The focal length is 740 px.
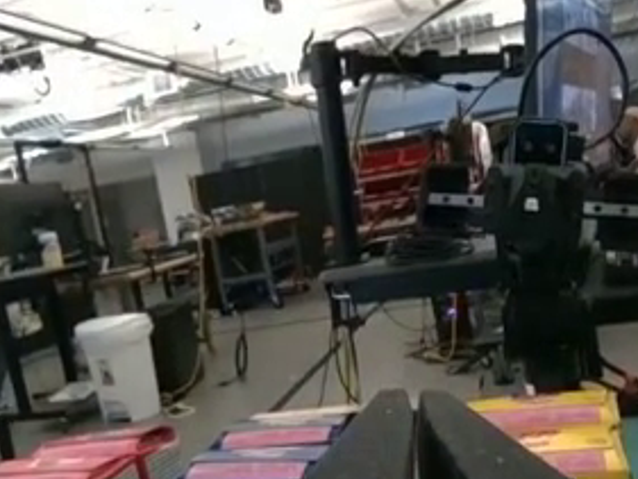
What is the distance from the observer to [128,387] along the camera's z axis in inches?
163.95

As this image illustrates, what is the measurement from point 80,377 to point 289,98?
2260 mm

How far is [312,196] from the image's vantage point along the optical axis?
5236 millimetres

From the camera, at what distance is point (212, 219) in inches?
202.60

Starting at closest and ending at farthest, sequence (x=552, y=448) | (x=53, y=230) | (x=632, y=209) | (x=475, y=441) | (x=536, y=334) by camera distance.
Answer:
(x=475, y=441) < (x=552, y=448) < (x=632, y=209) < (x=536, y=334) < (x=53, y=230)

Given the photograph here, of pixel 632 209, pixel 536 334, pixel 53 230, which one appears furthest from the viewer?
pixel 53 230

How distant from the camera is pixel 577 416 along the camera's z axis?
0.972 ft

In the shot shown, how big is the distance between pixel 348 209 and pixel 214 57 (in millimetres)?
3812

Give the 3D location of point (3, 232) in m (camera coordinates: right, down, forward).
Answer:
(-1.791, -0.032, 4.264)

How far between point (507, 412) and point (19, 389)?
4.530 m

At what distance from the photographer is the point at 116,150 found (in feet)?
16.928

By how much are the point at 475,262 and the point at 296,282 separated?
418.9cm

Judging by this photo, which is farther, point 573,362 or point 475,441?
point 573,362

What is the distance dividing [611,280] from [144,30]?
13.884 feet

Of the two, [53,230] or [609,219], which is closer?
[609,219]

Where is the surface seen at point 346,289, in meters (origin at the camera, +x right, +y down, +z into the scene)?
(0.049, 0.088, 1.271)

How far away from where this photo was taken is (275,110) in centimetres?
515.9

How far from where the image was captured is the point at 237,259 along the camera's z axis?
17.429 ft

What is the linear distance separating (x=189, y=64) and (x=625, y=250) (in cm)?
457.6

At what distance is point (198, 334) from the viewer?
4.679 m

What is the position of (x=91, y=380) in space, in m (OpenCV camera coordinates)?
(-1.308, 0.819, 4.256)

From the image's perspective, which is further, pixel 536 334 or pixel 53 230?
pixel 53 230

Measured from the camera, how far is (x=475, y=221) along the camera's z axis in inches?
23.47
